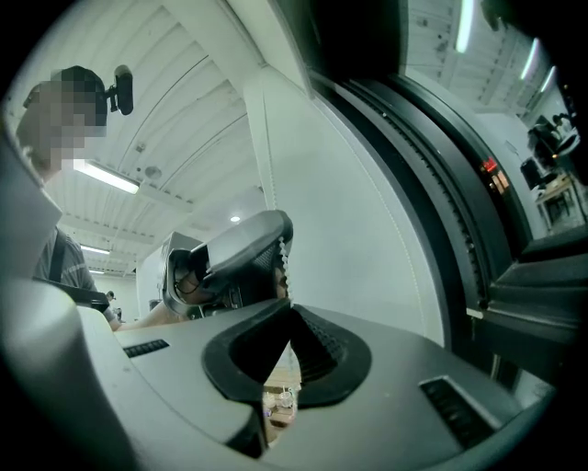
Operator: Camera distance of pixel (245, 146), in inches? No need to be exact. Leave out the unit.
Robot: 58
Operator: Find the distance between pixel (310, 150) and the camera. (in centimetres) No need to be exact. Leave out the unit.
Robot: 28
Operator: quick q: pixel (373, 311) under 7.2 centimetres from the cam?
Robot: No.
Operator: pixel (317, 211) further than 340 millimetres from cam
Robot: No.
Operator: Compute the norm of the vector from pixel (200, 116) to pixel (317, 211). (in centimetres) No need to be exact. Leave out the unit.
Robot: 159
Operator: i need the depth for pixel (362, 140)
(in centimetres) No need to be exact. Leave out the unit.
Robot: 23
